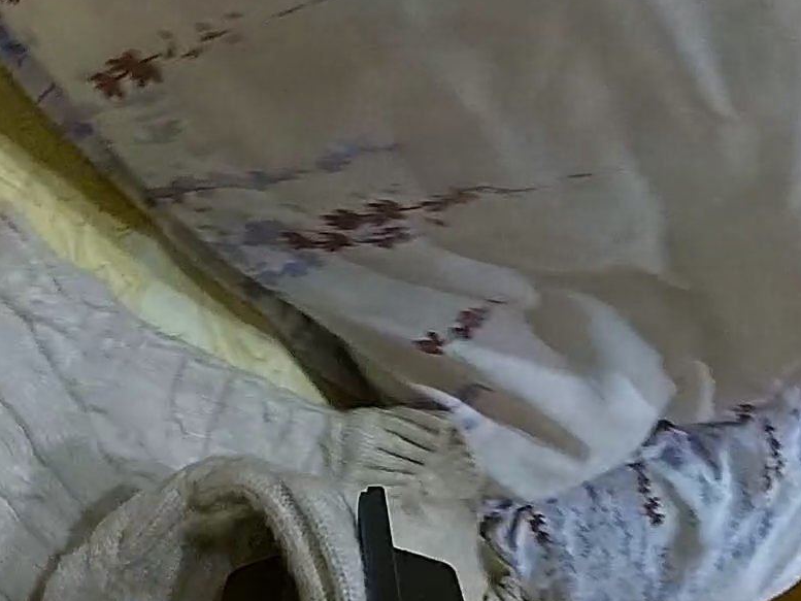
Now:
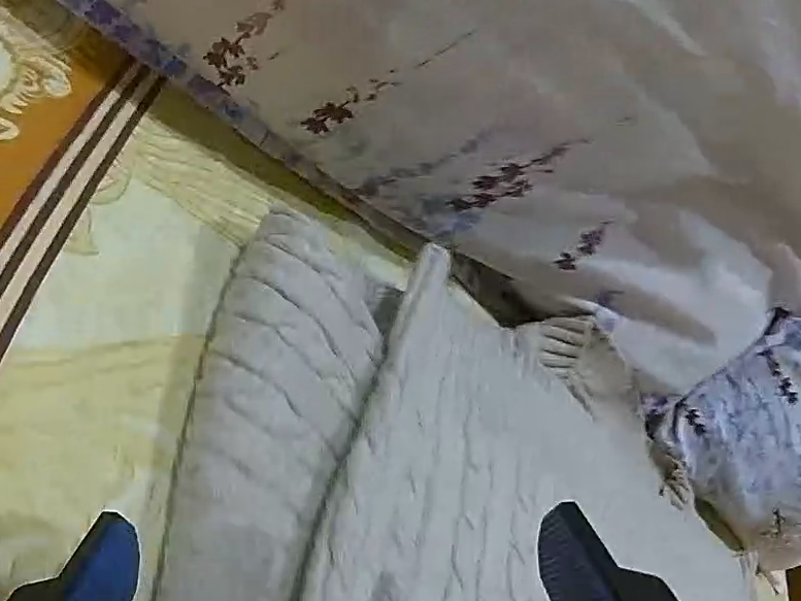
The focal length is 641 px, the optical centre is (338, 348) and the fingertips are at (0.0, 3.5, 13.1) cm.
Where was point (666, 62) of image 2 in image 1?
[671, 109]
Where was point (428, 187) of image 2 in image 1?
[257, 207]
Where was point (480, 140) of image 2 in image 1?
[353, 158]
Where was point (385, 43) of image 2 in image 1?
out of view
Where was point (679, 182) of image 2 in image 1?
[612, 272]
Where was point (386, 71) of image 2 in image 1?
[225, 15]
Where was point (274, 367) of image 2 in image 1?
out of view
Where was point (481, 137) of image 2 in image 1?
[356, 153]
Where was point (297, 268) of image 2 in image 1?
out of view
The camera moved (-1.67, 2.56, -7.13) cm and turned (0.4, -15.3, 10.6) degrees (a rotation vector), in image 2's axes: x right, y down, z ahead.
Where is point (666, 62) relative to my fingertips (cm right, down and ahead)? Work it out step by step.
Same point in image 1: (671, 109)
Lens distortion: too large to triangulate
Depth ≈ 15.8 cm
Right of the camera ≈ 9.7 cm
Down from the camera ≈ -8.5 cm
Offset = (right, down, depth) - fingertips = (9.7, -8.5, 15.8) - (0.0, 3.5, 13.1) = (9.7, -12.0, 2.7) cm
Would the fingertips close on that exact spot? no
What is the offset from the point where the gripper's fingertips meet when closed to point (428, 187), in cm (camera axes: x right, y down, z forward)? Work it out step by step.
Same point in image 1: (257, 207)
Lens distortion: too large to triangulate
Depth ≈ 22.4 cm
Right of the camera ≈ 3.2 cm
Down from the camera ≈ -5.8 cm
Offset = (right, down, depth) - fingertips = (3.2, -5.8, 22.4) - (0.0, 3.5, 13.1) = (3.2, -9.3, 9.3) cm
Would the fingertips close on that exact spot? no
